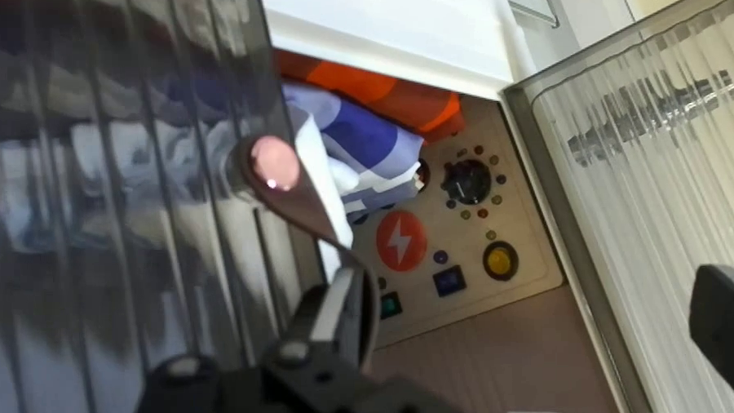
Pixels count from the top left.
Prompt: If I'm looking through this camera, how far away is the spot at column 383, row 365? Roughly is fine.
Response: ~39 cm

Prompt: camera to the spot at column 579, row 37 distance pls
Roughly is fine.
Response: ~66 cm

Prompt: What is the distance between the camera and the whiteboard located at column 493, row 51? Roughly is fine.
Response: Not in the image

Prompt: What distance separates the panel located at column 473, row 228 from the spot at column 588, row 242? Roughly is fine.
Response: ~7 cm

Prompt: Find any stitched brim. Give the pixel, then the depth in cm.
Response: Stitched brim not visible

